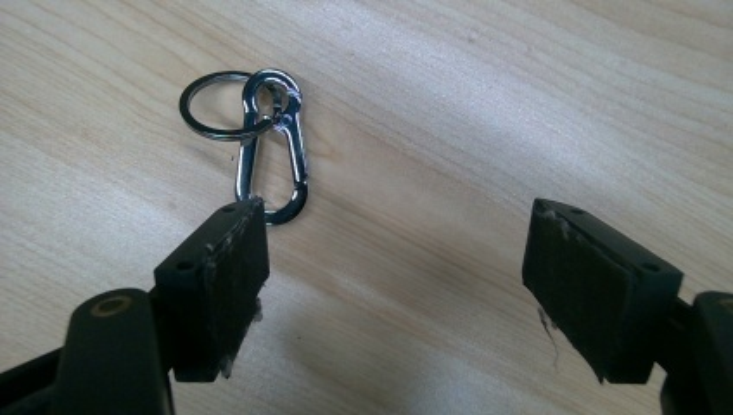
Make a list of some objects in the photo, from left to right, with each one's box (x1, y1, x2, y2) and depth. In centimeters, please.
1. metal key ring: [180, 71, 273, 142], 11.9 cm
2. silver metal carabiner: [235, 69, 308, 225], 12.2 cm

